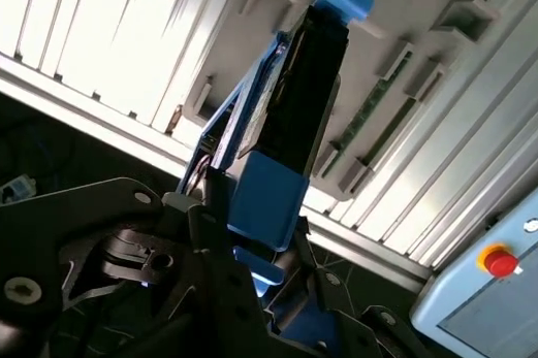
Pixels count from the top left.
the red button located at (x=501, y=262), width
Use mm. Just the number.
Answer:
30
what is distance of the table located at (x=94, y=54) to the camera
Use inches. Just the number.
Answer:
15.3
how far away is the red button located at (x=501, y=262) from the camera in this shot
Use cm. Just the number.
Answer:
43.7
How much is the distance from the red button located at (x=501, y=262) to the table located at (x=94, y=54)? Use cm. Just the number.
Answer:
47.4
